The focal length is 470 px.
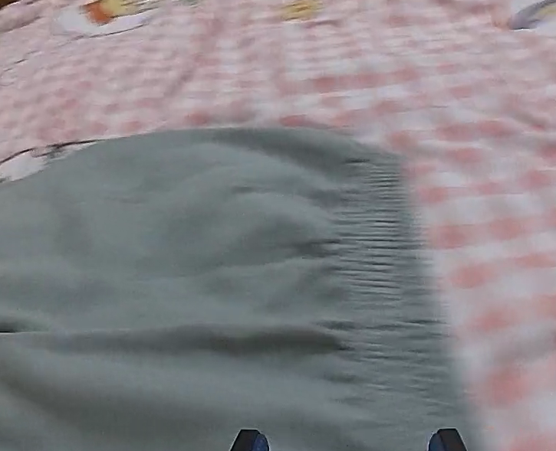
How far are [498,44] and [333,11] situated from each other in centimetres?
20.8

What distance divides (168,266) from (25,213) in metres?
0.170

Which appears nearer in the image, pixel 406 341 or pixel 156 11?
pixel 406 341

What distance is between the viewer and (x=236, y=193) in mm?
290

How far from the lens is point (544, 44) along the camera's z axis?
0.400m

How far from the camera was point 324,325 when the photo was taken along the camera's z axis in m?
0.209

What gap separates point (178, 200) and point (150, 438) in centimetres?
15.7

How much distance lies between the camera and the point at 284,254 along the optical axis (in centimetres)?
24.8

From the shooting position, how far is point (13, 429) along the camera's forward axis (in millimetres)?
191

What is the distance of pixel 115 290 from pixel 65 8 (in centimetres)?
82.6

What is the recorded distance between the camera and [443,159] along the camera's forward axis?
1.005 feet

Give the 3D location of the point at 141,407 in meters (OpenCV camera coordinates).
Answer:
(-0.063, 0.077, 0.192)

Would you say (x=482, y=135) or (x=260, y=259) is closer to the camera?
(x=260, y=259)

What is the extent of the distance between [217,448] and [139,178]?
0.212 metres

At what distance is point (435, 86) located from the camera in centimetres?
37.6

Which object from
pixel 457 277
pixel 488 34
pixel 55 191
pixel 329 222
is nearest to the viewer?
pixel 457 277

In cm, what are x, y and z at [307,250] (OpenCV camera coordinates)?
(1.6, 1.3, 24.8)

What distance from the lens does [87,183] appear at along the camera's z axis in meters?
0.346

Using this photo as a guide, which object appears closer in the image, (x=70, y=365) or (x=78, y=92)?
(x=70, y=365)

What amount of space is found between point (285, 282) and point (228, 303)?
30 millimetres

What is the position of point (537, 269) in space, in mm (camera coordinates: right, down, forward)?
(136, 19, 221)

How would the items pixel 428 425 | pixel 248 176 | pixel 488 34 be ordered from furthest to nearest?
pixel 488 34 → pixel 248 176 → pixel 428 425

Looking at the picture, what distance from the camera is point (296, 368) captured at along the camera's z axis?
196 millimetres
